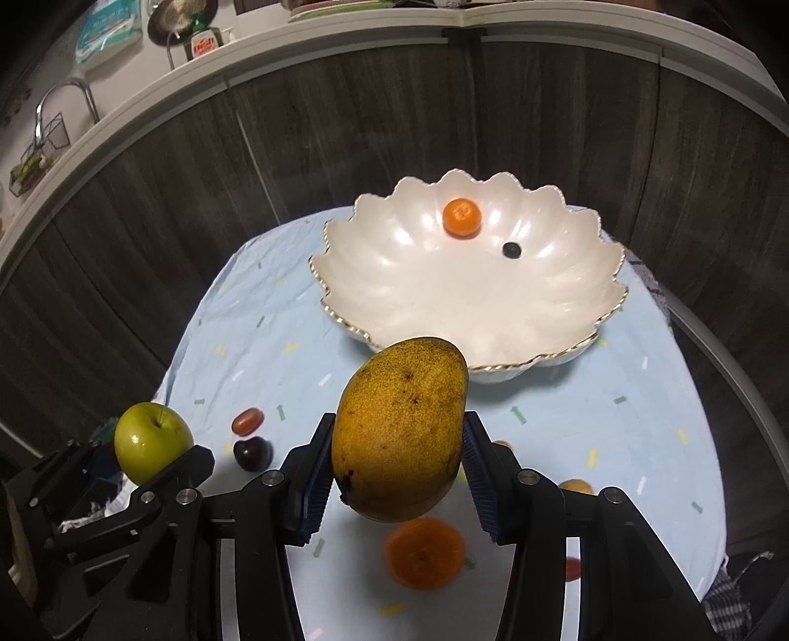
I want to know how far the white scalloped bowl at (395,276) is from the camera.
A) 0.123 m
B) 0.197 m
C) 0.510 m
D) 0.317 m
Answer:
D) 0.317 m
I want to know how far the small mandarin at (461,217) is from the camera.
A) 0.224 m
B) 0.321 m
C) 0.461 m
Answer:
B) 0.321 m
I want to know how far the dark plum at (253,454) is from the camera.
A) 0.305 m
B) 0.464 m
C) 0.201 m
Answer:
C) 0.201 m
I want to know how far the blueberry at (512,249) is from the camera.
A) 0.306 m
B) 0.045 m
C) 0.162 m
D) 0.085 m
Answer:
A) 0.306 m
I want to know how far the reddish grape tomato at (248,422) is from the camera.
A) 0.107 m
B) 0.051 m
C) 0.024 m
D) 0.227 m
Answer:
D) 0.227 m
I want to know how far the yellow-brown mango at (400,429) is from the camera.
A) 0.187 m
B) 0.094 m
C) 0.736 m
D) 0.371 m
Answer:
B) 0.094 m
